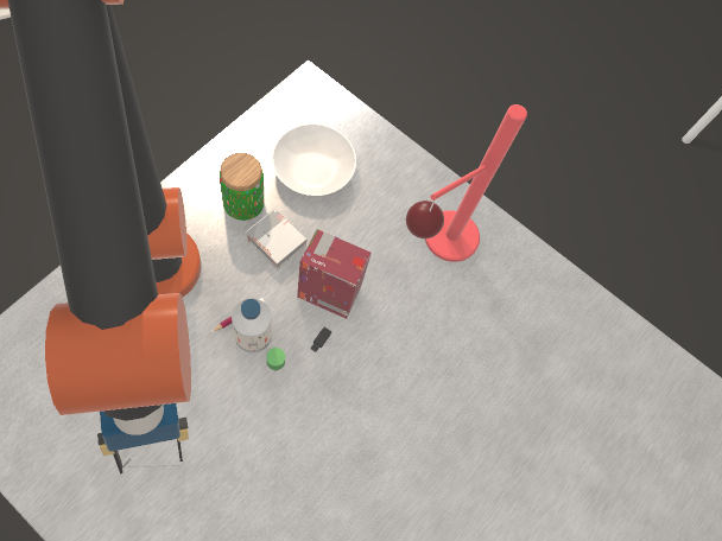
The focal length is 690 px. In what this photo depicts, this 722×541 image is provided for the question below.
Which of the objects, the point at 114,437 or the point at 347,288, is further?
the point at 347,288

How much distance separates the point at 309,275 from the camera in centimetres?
110.5

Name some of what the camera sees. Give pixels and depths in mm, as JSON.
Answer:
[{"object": "bowl", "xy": [314, 159], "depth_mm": 1324}, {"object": "cylinder", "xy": [276, 358], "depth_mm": 1134}, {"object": "box", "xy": [276, 239], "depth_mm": 1218}]

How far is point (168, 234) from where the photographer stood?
3.313 ft

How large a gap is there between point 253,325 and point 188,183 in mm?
362

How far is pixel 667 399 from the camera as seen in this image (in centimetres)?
121.6

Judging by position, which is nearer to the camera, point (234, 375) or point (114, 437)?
point (114, 437)

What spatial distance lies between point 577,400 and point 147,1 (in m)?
1.91

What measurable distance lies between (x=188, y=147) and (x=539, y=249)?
1.21 m

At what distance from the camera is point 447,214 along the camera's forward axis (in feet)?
4.26

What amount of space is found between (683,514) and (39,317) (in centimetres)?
111.1

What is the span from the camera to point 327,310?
3.961 ft

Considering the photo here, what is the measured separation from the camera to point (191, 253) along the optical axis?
3.886ft

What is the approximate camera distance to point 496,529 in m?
1.10

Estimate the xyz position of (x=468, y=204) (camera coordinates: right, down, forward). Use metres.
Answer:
(0.178, -0.110, 1.155)

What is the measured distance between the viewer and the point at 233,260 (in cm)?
122.6

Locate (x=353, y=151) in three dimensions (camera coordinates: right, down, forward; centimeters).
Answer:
(-1.5, -22.6, 130.3)
